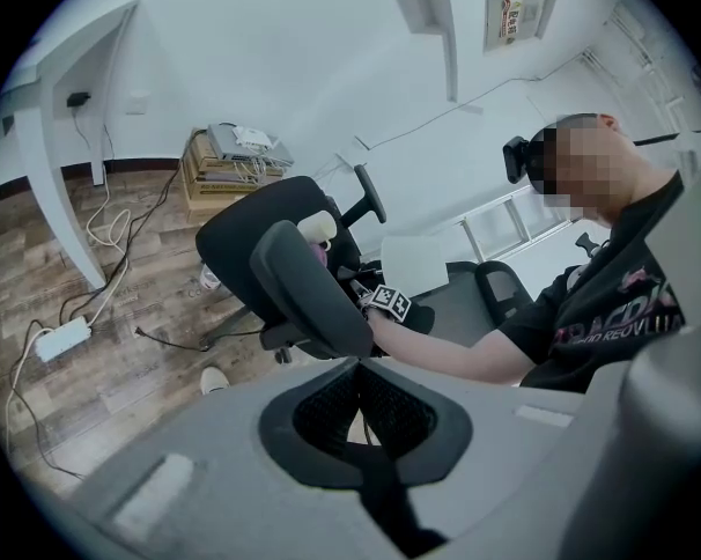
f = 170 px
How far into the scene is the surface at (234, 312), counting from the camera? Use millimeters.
Looks like 718 mm.
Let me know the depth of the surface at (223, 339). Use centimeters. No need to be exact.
Around 66 cm.
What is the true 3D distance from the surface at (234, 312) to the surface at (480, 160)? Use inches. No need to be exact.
They're about 72 in apart.
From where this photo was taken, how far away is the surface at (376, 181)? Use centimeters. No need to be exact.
Estimated at 130 cm.
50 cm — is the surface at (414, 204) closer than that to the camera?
Nope
